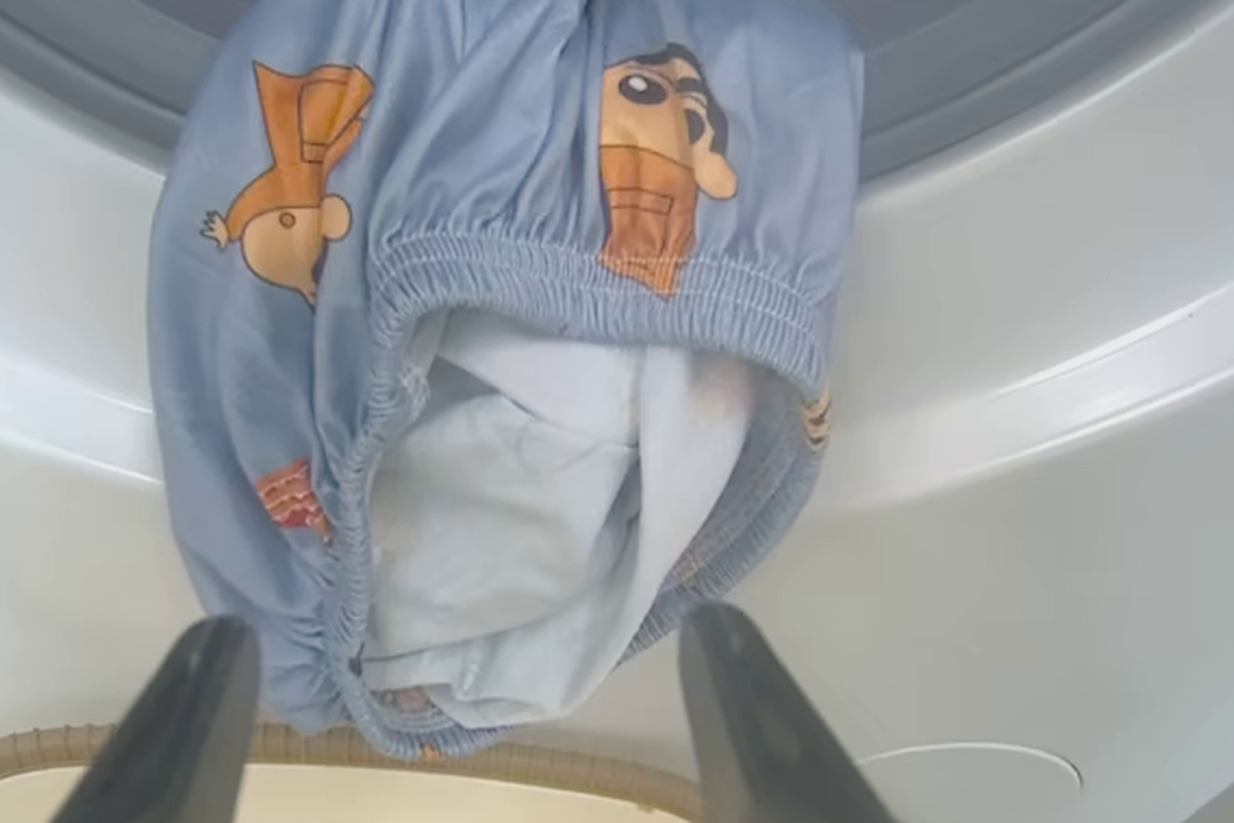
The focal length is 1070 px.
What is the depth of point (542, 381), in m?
0.20
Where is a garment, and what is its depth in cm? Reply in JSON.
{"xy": [513, 187], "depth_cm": 18.7}
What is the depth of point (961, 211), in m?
0.22
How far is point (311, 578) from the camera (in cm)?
22.1
